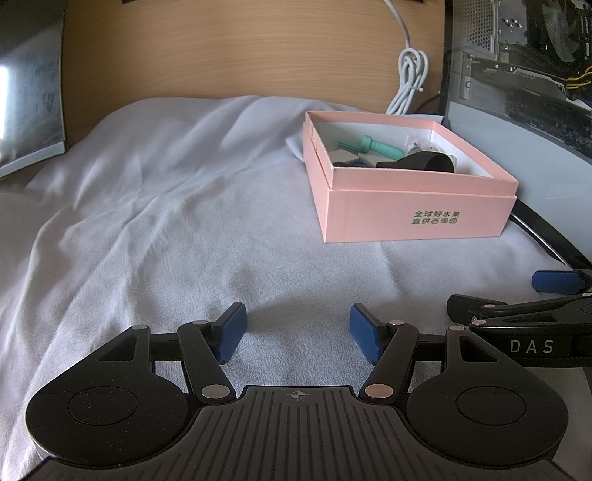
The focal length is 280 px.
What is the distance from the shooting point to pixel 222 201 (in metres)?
0.274

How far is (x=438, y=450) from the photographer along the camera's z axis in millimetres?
38

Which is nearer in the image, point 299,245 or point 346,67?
point 299,245

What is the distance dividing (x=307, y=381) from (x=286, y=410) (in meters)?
0.084

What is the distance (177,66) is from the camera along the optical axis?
32.6cm

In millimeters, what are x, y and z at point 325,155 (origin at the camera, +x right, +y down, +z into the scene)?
(23, -68, 207)

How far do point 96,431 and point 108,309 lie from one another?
15.1 cm

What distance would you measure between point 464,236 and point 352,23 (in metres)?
0.355

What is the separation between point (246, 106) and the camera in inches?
13.50

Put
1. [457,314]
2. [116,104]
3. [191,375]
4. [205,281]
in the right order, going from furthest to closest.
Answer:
[116,104]
[205,281]
[457,314]
[191,375]

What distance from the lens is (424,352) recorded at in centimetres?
8.5

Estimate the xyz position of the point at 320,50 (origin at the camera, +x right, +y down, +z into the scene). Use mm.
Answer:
(39, -293, 348)

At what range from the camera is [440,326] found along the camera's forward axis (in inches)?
6.10

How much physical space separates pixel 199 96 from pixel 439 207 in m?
0.361

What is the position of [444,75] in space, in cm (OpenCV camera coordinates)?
(22.6, -25.4, 31.9)

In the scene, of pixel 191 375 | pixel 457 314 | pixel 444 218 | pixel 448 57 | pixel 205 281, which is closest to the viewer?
pixel 191 375

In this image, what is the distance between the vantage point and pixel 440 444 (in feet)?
0.130

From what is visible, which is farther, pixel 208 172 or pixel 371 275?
pixel 208 172

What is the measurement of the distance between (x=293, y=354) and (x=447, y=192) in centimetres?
17.1

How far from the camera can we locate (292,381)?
131 mm

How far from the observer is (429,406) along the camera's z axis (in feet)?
0.170

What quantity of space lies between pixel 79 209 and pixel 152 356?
1.012ft
